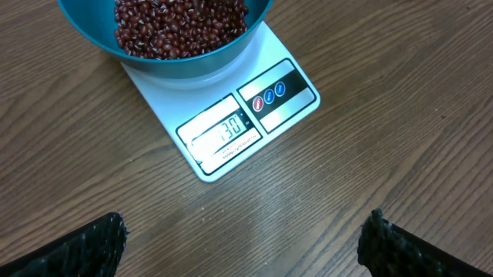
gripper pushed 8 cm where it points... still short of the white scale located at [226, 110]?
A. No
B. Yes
B
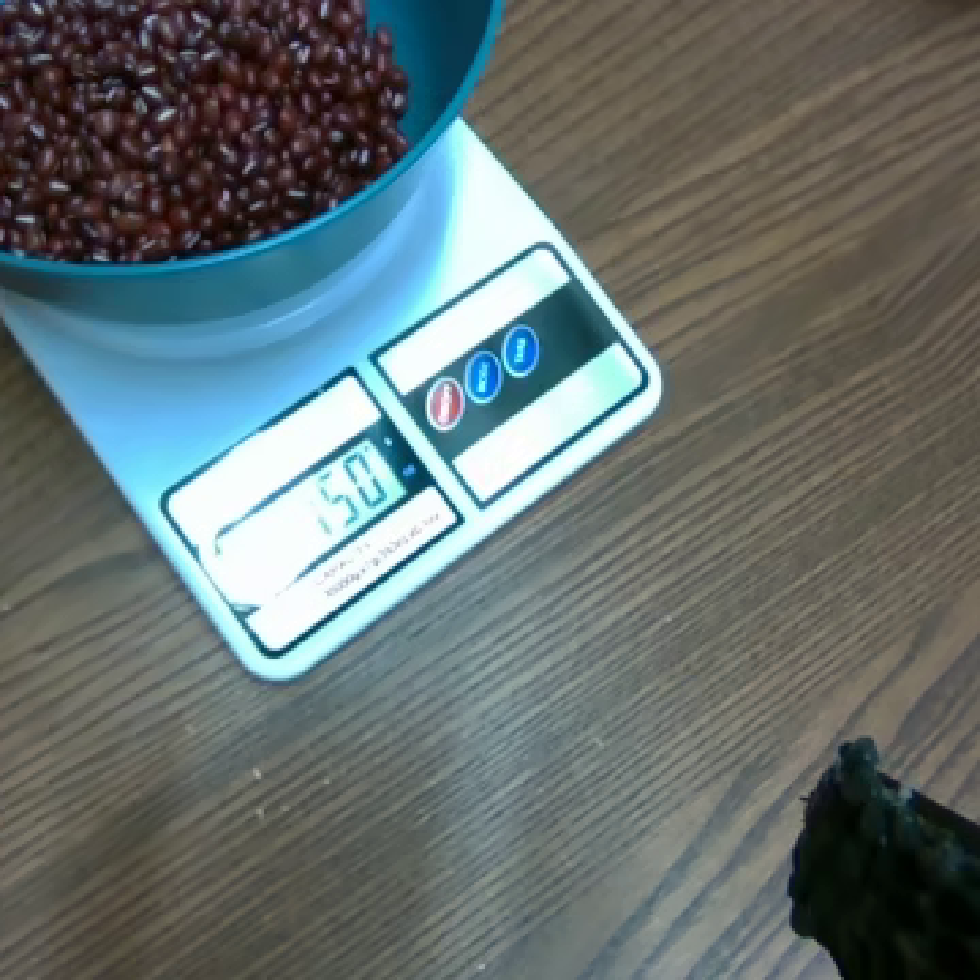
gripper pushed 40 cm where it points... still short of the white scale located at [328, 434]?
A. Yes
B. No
B
